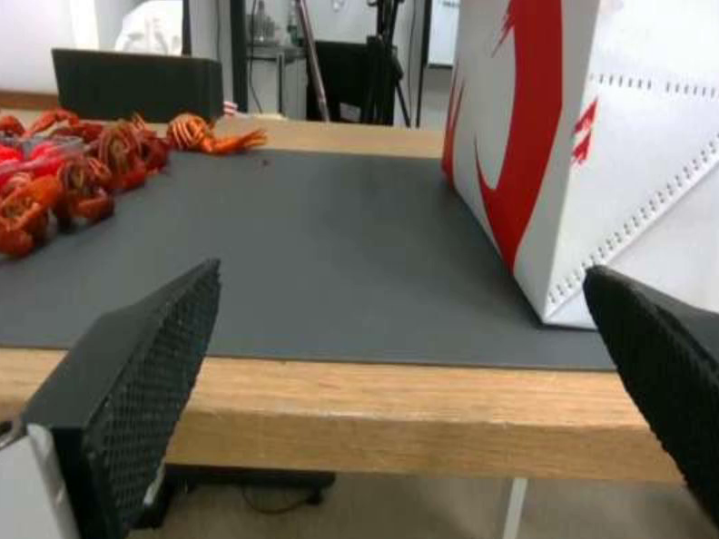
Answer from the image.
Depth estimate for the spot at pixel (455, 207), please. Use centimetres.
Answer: I'd say 39.5 centimetres.
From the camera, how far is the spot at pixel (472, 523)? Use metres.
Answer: 1.154 metres, roughly.
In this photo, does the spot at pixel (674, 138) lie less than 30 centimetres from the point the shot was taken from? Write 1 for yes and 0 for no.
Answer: 1
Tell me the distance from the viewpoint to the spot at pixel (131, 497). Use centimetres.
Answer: Its depth is about 7.7 centimetres.
